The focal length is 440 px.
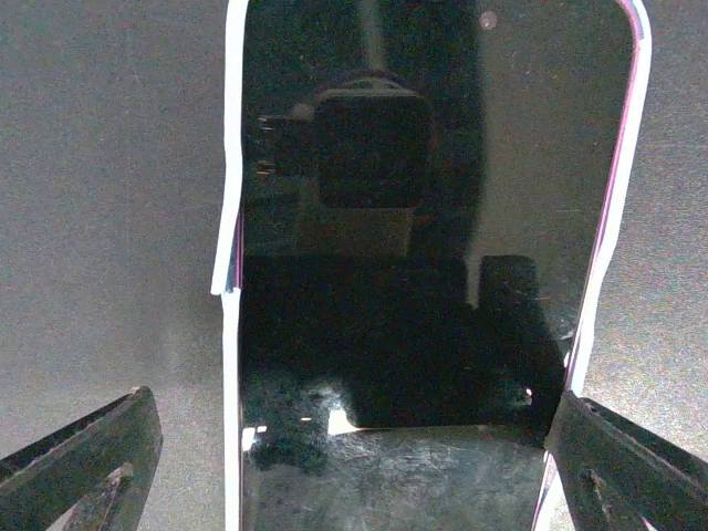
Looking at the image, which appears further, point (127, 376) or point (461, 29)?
point (127, 376)

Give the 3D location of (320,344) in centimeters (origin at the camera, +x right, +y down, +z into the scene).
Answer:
(-0.8, 1.6, 9.3)

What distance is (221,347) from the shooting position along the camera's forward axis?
103 mm

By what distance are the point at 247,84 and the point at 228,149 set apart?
1.3 cm

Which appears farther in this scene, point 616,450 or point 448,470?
point 448,470

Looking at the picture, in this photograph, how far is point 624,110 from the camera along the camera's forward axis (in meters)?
0.086

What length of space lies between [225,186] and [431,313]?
0.173 feet

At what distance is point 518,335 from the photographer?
96 mm

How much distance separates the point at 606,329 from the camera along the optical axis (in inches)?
3.95

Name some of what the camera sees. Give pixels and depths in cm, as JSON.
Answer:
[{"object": "black screen", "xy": [420, 221], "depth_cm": 9.0}]

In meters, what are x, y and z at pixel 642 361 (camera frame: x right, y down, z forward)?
(0.068, 0.022, 0.102)

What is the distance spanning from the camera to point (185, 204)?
3.75 inches

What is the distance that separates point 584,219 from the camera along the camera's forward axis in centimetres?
9.2

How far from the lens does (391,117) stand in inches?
3.36

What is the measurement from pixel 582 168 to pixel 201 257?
84 millimetres

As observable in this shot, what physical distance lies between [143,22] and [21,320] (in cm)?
7.4

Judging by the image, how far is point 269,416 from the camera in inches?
3.76
